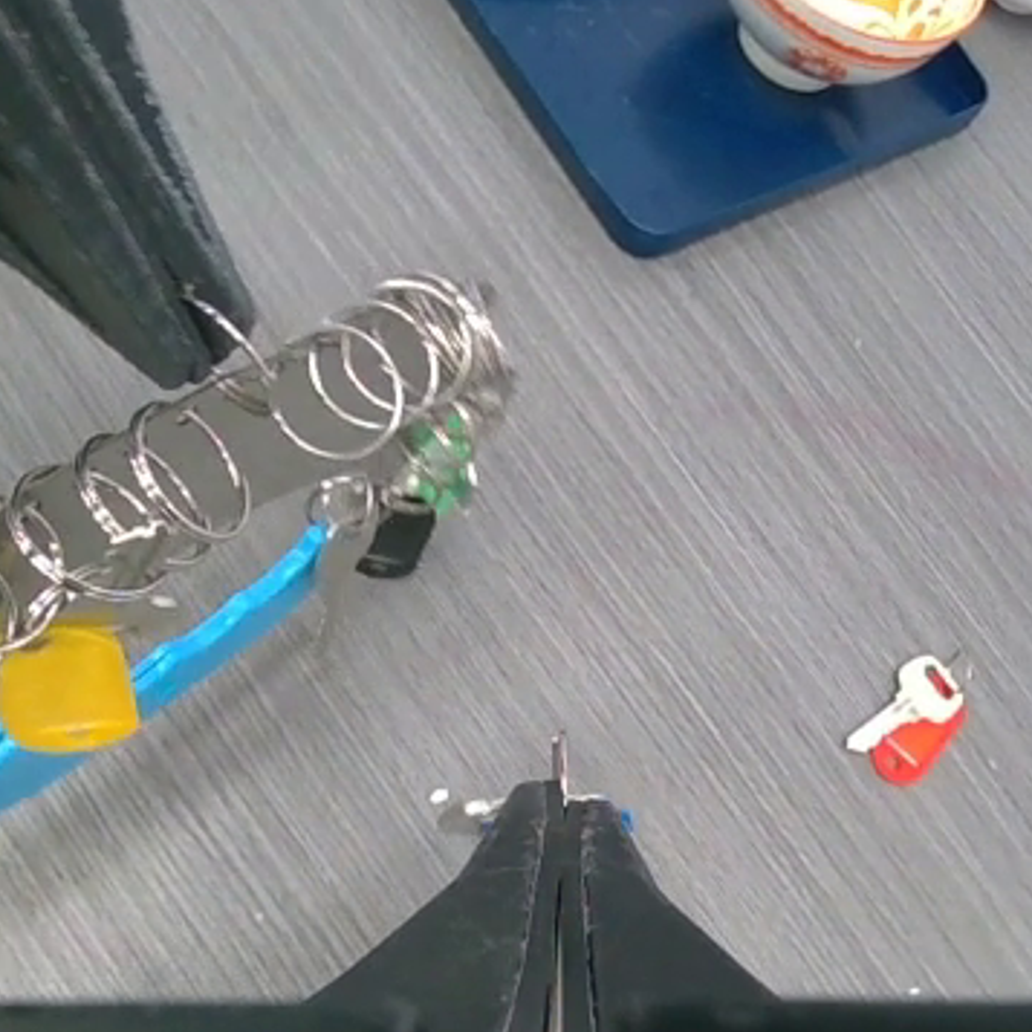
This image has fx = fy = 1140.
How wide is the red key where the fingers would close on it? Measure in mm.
26 millimetres
